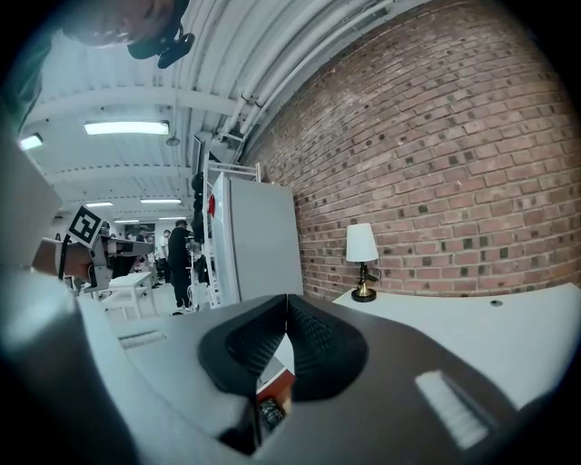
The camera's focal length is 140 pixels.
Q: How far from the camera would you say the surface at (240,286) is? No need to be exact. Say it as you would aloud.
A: seven hundred twenty-five millimetres
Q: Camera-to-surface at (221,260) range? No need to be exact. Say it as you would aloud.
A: eight hundred twenty-two millimetres
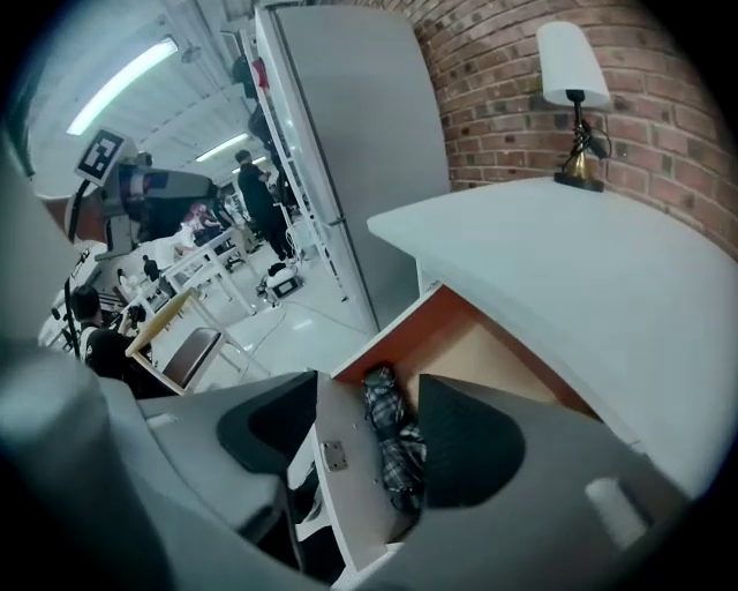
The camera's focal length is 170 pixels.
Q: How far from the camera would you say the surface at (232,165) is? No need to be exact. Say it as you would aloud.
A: three thousand eight hundred thirty-one millimetres
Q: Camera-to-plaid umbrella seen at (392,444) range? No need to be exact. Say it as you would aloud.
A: two hundred nineteen millimetres
